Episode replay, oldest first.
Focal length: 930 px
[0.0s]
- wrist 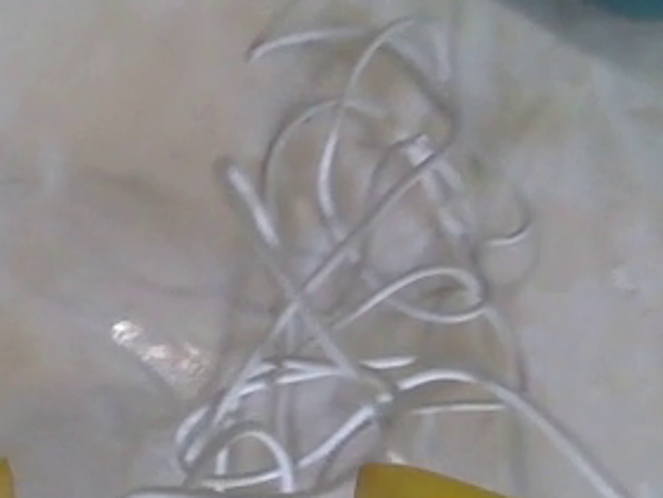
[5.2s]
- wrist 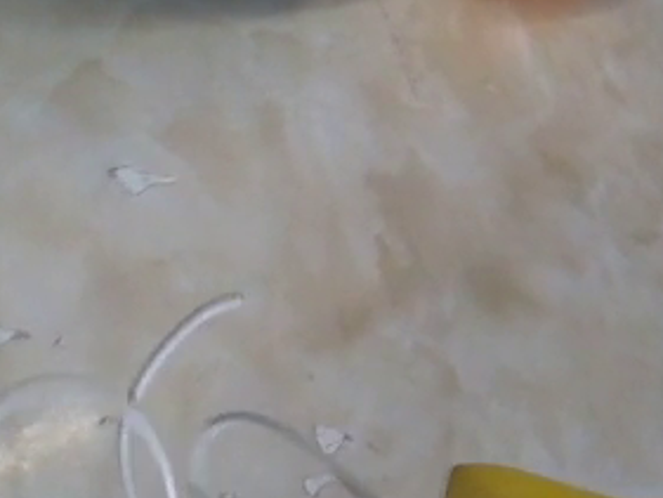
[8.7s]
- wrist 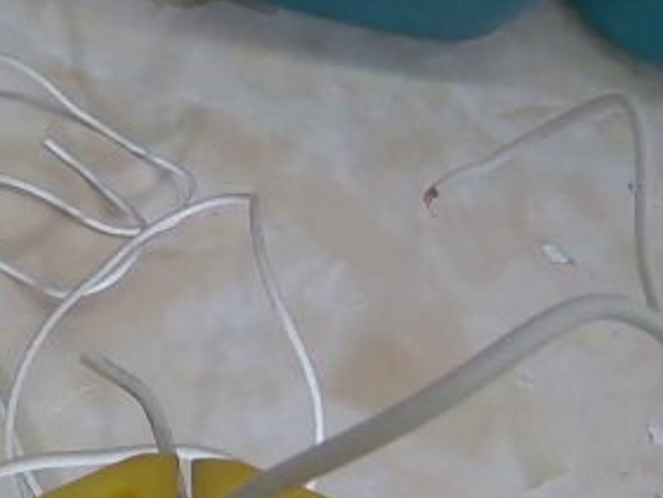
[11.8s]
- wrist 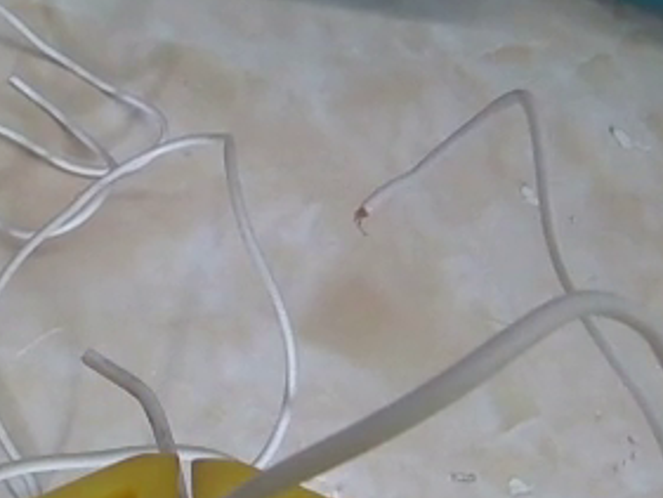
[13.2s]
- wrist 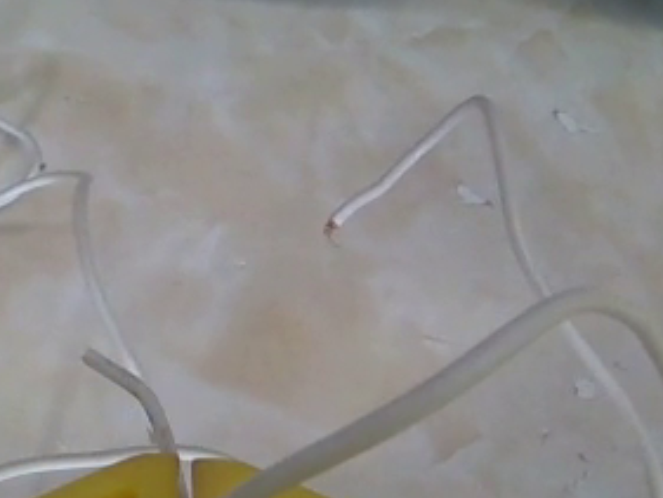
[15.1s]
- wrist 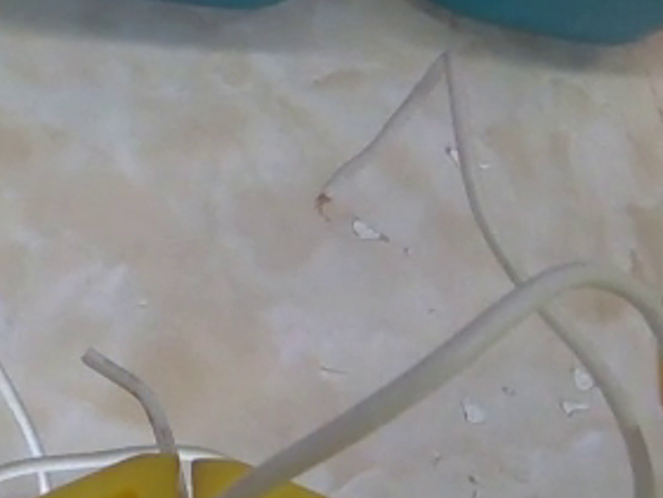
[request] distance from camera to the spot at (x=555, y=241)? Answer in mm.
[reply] Looking through the camera, the spot at (x=555, y=241) is about 304 mm away.
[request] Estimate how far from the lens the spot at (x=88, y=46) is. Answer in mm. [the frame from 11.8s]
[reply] Measured from the camera, the spot at (x=88, y=46) is 204 mm away.
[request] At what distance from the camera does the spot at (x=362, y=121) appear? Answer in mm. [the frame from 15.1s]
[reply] The spot at (x=362, y=121) sits 270 mm from the camera.
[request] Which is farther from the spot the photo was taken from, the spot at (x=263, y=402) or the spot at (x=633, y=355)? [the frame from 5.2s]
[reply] Given the spot at (x=263, y=402) and the spot at (x=633, y=355), the farther one from the lens is the spot at (x=633, y=355).
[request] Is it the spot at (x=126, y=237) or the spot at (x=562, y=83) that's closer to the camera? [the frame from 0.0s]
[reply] The spot at (x=126, y=237) and the spot at (x=562, y=83) differ in depth, and the closer of them is the spot at (x=126, y=237).
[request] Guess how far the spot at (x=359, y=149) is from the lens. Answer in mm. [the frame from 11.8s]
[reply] The camera sees the spot at (x=359, y=149) at a depth of 241 mm.
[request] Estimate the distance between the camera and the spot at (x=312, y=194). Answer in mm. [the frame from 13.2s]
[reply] Seen from the camera, the spot at (x=312, y=194) lies at a depth of 218 mm.
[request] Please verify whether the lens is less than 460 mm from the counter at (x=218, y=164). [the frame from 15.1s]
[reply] yes
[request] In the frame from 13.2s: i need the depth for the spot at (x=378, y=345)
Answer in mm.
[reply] The distance from the camera to the spot at (x=378, y=345) is 215 mm.
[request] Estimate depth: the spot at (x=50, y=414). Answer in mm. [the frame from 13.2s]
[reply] The distance between the lens and the spot at (x=50, y=414) is 167 mm.
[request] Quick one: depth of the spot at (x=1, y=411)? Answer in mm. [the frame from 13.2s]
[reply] Measured from the camera, the spot at (x=1, y=411) is 162 mm away.
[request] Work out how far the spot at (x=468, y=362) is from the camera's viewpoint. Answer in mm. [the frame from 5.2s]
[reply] The z-distance from the camera to the spot at (x=468, y=362) is 257 mm.
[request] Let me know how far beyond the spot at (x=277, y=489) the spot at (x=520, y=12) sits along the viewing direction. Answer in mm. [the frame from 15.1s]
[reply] Seen from the camera, the spot at (x=520, y=12) lies further off than the spot at (x=277, y=489) by about 221 mm.
